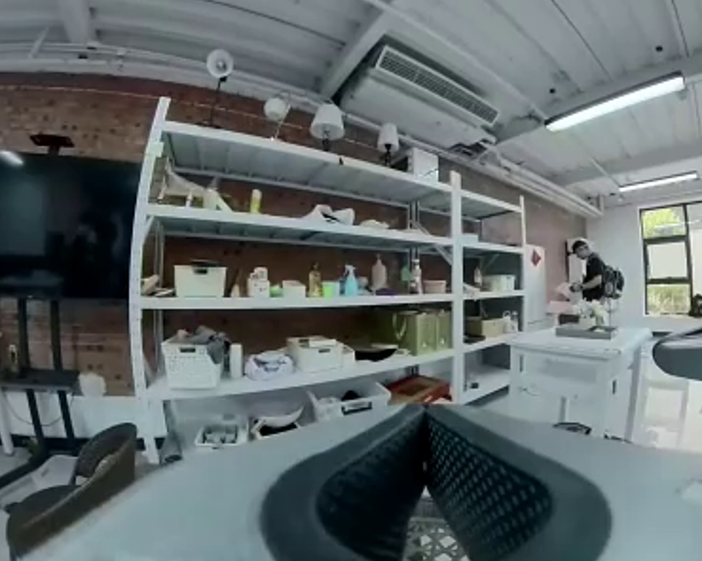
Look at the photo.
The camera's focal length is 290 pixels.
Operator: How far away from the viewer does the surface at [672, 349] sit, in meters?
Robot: 0.124
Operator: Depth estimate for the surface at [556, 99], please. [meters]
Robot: 1.936
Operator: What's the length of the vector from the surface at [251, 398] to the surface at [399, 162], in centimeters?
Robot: 202.6
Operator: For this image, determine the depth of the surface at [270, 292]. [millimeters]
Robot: 1609
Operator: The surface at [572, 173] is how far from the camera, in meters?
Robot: 3.374
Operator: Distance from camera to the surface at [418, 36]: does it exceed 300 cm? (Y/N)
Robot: N
